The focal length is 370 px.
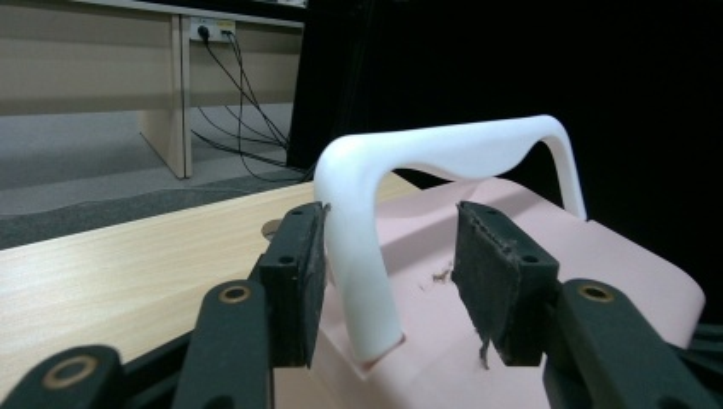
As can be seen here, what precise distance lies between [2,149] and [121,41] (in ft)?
2.64

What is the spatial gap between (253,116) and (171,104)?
0.67 metres

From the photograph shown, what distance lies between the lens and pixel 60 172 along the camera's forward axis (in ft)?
4.75

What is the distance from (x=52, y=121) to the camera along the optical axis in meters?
1.78

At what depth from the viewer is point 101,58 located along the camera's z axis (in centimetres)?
121.7

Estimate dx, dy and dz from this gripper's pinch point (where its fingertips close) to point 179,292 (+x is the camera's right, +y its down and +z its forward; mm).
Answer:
(-166, 68, 205)

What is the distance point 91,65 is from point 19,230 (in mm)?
572

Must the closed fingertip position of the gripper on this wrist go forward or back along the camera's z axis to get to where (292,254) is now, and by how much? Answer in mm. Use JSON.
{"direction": "back", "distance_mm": 39}

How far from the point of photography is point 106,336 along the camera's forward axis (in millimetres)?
270

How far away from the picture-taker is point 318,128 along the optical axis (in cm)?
150.7

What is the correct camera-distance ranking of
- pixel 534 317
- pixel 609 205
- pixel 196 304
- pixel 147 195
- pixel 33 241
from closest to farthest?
pixel 534 317, pixel 196 304, pixel 609 205, pixel 33 241, pixel 147 195

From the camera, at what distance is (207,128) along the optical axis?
2.00 meters

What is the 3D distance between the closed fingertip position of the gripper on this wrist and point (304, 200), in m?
0.38

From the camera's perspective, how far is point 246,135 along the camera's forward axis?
207.4 cm

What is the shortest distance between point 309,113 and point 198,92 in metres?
0.45

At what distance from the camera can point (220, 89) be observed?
4.941ft

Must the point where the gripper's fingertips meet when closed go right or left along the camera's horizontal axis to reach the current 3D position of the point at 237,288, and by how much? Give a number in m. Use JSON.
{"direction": "left", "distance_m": 0.033}

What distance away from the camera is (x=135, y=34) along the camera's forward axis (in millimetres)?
1244

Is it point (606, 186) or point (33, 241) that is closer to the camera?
point (606, 186)

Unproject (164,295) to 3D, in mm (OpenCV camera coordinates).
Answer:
(-167, 77, 311)

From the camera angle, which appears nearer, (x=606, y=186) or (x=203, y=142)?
(x=606, y=186)

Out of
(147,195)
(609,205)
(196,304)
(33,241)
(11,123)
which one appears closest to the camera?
(196,304)

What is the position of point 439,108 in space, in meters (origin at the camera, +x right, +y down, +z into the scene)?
(0.243, -0.303, 1.160)

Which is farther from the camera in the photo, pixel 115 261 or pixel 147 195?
pixel 147 195

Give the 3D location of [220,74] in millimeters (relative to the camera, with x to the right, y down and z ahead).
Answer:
(-562, -522, 1473)

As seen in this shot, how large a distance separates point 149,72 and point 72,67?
0.22m

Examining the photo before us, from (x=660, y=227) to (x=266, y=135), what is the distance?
6.002ft
